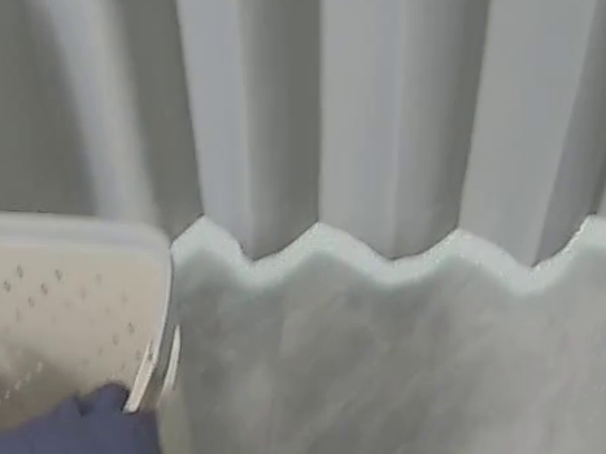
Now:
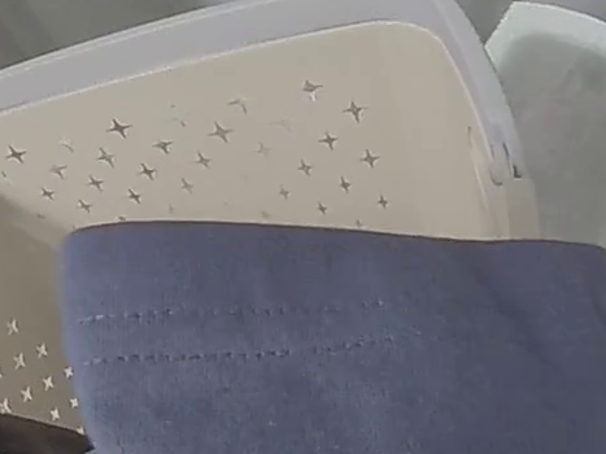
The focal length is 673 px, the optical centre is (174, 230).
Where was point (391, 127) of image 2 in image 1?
[142, 311]
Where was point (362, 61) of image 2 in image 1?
[129, 270]
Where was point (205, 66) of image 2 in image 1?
[40, 248]
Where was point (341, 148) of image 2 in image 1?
[114, 316]
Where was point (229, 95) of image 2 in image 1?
[51, 268]
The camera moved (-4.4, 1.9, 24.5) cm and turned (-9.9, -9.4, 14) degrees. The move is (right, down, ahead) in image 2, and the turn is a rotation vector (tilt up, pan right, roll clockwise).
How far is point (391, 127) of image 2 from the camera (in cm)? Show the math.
In image 1: (142, 311)
Lens distortion: too large to triangulate
Depth ≈ 36.3 cm
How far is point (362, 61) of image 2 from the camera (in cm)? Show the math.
In image 1: (129, 270)
Lens distortion: too large to triangulate
Depth ≈ 33.5 cm
